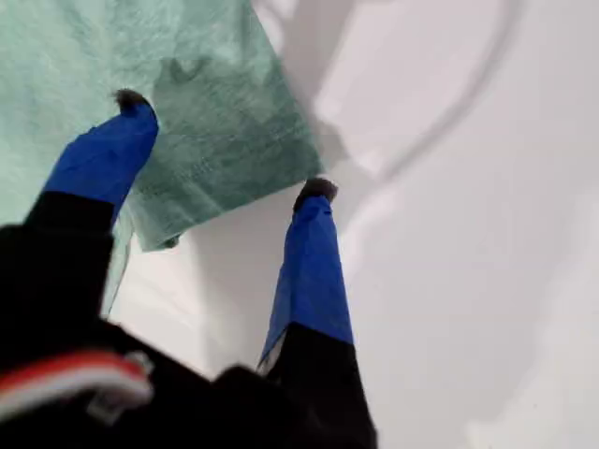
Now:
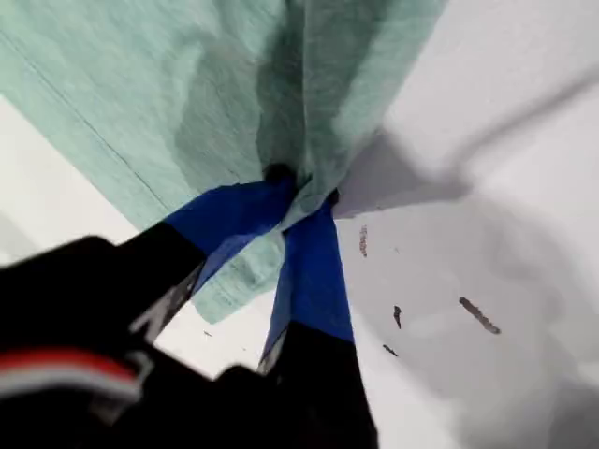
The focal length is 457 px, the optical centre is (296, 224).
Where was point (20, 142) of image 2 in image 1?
out of view
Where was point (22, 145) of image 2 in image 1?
out of view
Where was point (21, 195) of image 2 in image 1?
out of view
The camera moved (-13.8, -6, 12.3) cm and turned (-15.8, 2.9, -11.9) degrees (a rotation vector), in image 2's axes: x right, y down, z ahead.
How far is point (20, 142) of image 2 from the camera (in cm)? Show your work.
Same point in image 1: out of view, so can't triangulate
Depth by eye ≈ 19.0 cm
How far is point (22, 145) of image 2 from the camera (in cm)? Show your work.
Same point in image 1: out of view, so can't triangulate
Depth by eye ≈ 19.0 cm
